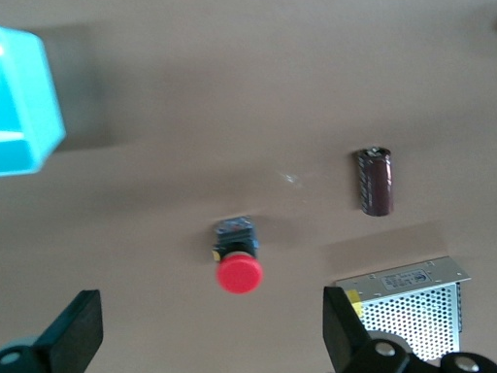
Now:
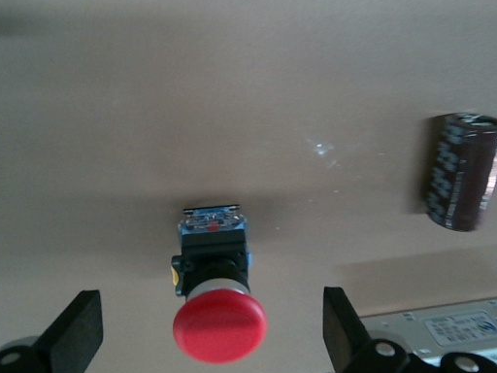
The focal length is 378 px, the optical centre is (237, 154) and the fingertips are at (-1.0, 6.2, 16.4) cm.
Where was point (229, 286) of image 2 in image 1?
[242, 254]
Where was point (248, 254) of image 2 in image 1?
[253, 240]
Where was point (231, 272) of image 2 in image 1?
[244, 248]
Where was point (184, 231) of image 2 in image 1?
[219, 232]
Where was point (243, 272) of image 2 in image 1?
[251, 249]
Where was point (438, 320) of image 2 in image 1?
[390, 276]
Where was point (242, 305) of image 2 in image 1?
[250, 263]
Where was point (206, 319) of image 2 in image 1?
[231, 270]
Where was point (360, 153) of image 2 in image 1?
[314, 178]
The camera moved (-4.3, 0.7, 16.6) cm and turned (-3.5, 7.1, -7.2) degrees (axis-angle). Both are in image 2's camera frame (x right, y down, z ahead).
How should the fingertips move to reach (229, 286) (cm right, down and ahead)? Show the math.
In image 1: (242, 254)
Lens distortion: small
Without the rotation = (242, 254) rotated by (3.5, -7.1, 7.2) degrees = (184, 227)
Shift in y = 227 − 286 = -59 px
Pixels from centre = 227 − 154 = 73 px
Depth = (focal length × move down − pixels from centre × move ahead) / shift = (378 × 0.7 − 73 × 16.6) / (-59) = (264.6 − 1211.8) / (-59) = -947.2 / (-59) = 16.1 cm
Right of the camera = (x − centre x) × depth / focal length = (229 − 237) × 16.1 / 378 = -0.3 cm
Down from the camera = (y − centre y) × depth / focal length = (286 − 154) × 16.1 / 378 = 5.6 cm
Offset = (right, down, depth) − fingertips = (-0.3, 5.6, 16.1) − (-1.0, 6.2, 16.4) = (0.7, -0.6, -0.3) cm
Between the fingers? yes
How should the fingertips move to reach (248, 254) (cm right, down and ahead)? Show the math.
In image 1: (253, 240)
Lens distortion: small
Without the rotation = (253, 240) rotated by (3.5, -7.1, 7.2) degrees = (197, 215)
Shift in x = 197 − 248 = -51 px
Pixels from centre = 197 − 237 = -40 px
Depth = (focal length × move right − pixels from centre × move ahead) / shift = (378 × (-4.3) − (-40) × 16.6) / (-51) = (-1625.4 − (-664)) / (-51) = -961.4 / (-51) = 18.9 cm
Right of the camera = (x − centre x) × depth / focal length = (248 − 237) × 18.9 / 378 = 0.5 cm
Down from the camera = (y − centre y) × depth / focal length = (254 − 154) × 18.9 / 378 = 5.0 cm
Offset = (right, down, depth) − fingertips = (0.5, 5.0, 18.9) − (-1.0, 6.2, 16.4) = (1.5, -1.2, 2.5) cm
Between the fingers? no
